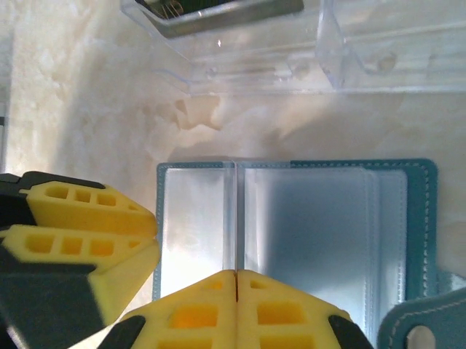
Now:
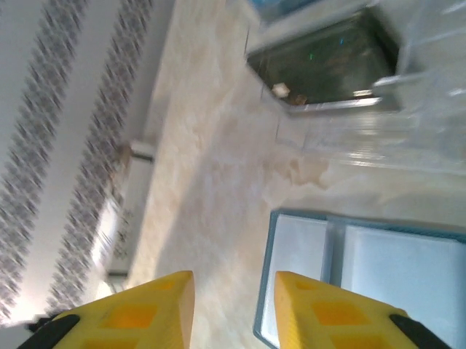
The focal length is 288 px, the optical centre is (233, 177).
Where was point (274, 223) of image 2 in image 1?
[162, 179]
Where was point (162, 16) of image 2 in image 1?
out of view
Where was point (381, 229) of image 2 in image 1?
[285, 168]
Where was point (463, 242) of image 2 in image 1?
[371, 169]
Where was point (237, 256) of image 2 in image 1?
hidden
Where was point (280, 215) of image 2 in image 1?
[169, 169]
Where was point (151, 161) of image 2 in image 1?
[3, 123]
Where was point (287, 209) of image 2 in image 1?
[177, 160]
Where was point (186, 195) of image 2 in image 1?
[53, 162]
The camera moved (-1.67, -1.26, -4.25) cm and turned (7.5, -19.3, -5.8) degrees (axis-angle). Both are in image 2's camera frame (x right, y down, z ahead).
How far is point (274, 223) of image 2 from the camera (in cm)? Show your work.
Match in image 1: (162, 179)
Lens distortion: small
Without the rotation = (162, 179) rotated by (-7.5, 19.3, 5.8) degrees = (259, 215)
Parallax in x = 259 − 274 = -15 px
Pixels from centre = 259 − 233 = 26 px
Depth = (focal length × move right − pixels from centre × move ahead) ÷ parallax = (288 × (-1.67) − 26 × (-4.25)) ÷ (-15) = (-480.96 − (-110.5)) ÷ (-15) = -370.46 ÷ (-15) = 24.7 cm
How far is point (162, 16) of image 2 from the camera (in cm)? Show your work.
Match in image 1: out of view, so can't triangulate
Depth ≈ 69.7 cm
